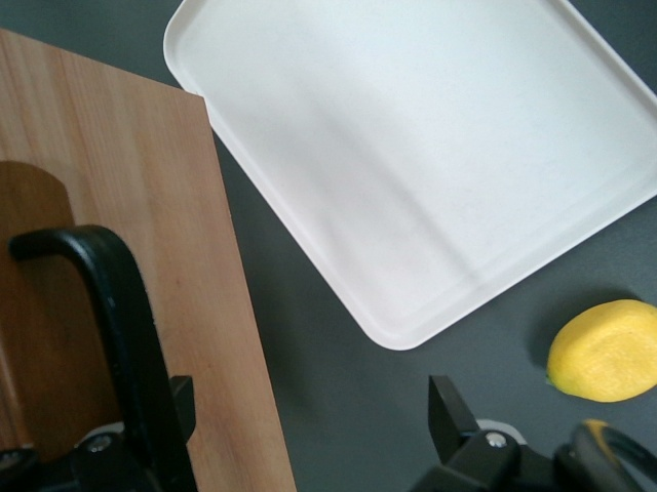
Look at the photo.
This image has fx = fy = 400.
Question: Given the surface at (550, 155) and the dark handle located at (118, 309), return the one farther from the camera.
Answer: surface at (550, 155)

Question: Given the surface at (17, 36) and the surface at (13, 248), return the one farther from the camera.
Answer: surface at (17, 36)

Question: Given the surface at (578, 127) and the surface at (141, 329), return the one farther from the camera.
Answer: surface at (578, 127)

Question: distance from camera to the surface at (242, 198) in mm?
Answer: 388

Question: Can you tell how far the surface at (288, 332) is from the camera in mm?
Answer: 394

